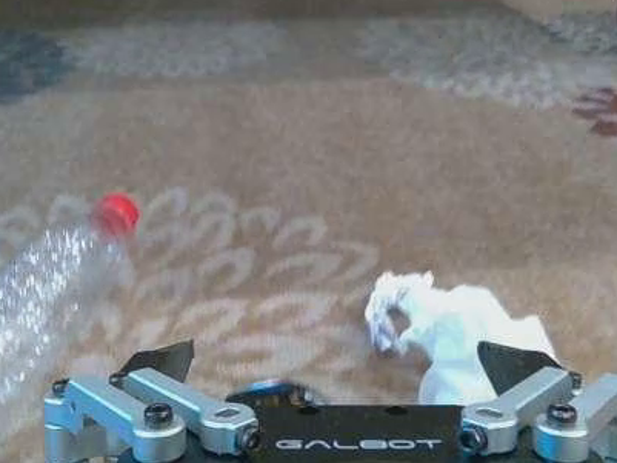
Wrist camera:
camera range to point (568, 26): 102 cm
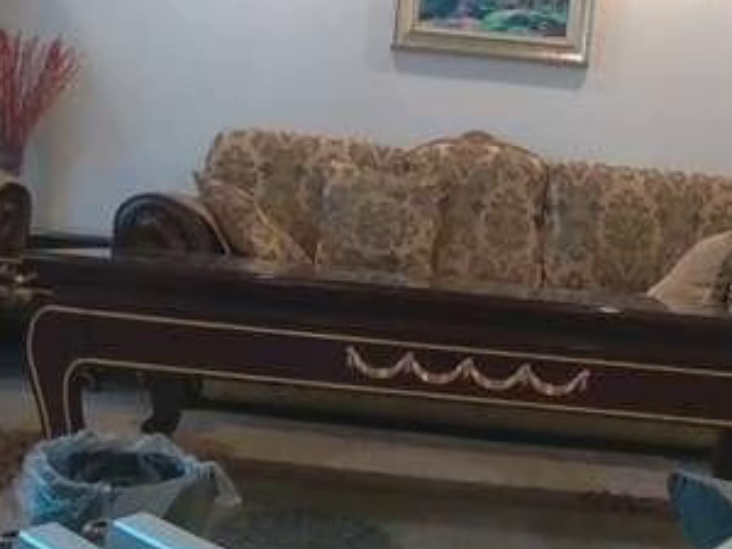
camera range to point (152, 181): 396 cm
